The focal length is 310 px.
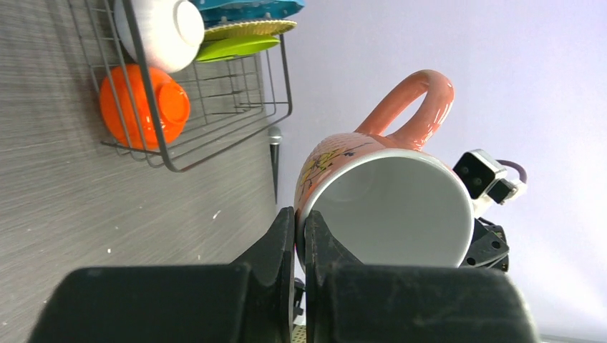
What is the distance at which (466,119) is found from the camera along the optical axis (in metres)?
0.731

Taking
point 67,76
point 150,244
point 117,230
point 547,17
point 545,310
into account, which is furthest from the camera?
point 545,310

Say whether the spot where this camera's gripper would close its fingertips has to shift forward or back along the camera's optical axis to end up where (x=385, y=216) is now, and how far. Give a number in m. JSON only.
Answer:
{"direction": "forward", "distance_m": 0.034}

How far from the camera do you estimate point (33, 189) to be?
308mm

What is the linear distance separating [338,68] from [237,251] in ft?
1.679

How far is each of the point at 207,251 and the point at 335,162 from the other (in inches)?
20.11

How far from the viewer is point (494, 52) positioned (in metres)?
0.680

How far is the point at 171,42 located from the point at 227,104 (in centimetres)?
26.5

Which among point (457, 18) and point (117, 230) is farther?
point (457, 18)

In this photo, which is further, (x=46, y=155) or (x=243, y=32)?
(x=243, y=32)

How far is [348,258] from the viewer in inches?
3.32

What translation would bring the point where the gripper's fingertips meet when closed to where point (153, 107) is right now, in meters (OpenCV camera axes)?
(-0.151, -0.085, 0.167)

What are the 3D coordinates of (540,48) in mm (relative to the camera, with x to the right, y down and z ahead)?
(507, -265, 655)

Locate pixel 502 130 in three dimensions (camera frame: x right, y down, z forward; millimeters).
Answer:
(465, -98, 714)

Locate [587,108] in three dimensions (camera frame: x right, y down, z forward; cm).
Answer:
(60.9, -13.6, 65.6)

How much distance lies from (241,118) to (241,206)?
0.198 m

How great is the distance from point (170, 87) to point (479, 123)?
67.6cm

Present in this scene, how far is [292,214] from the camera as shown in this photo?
124 millimetres

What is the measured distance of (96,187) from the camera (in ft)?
1.218

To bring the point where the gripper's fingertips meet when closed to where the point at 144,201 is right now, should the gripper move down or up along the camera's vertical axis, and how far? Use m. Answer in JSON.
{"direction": "down", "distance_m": 0.024}

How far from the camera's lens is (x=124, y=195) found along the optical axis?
410 mm

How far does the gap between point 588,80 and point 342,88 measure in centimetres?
52.3

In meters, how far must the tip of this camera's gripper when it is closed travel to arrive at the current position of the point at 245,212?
0.593

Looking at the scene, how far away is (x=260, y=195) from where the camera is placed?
2.626 feet

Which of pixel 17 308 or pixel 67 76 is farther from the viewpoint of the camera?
pixel 67 76

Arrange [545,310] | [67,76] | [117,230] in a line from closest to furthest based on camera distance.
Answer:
[67,76] < [117,230] < [545,310]

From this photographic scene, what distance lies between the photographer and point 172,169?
13.49 inches
